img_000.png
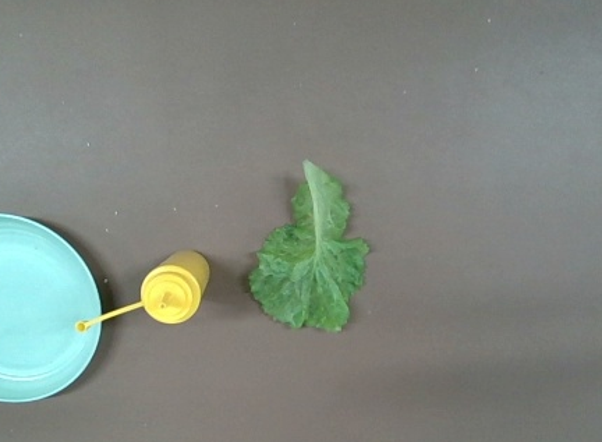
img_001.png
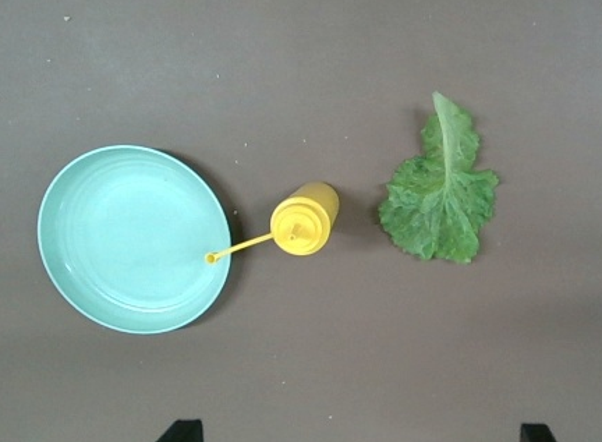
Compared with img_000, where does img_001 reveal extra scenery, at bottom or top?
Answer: bottom
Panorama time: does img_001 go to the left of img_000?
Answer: yes
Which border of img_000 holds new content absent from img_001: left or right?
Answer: right
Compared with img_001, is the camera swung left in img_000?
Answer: no
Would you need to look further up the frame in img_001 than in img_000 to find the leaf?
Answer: yes
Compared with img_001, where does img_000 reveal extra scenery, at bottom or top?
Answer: top
